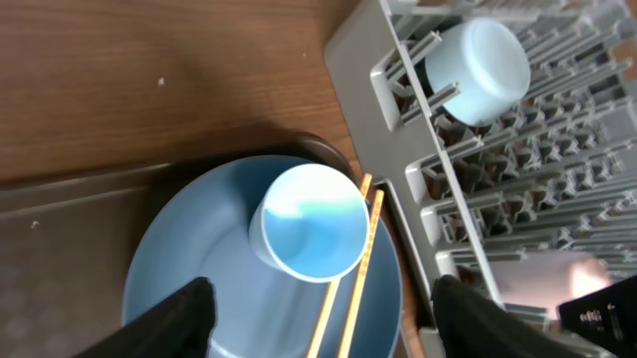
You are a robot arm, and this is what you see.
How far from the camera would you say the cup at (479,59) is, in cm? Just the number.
31.1
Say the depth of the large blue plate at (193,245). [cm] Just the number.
24.6
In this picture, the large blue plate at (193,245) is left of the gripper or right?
left
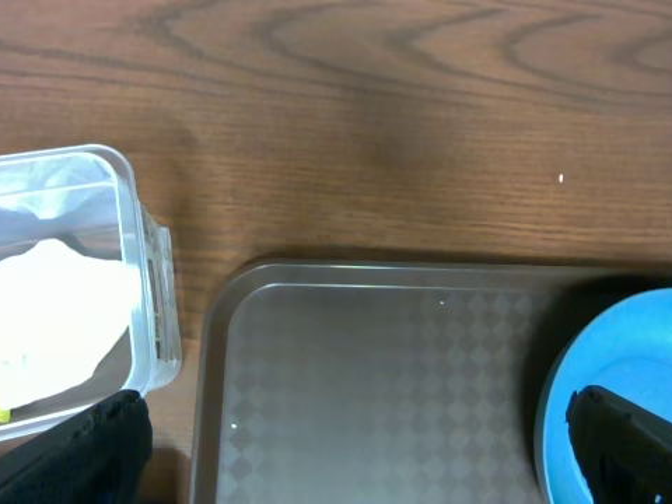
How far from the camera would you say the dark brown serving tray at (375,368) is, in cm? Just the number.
30.7
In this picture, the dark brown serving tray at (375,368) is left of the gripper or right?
right
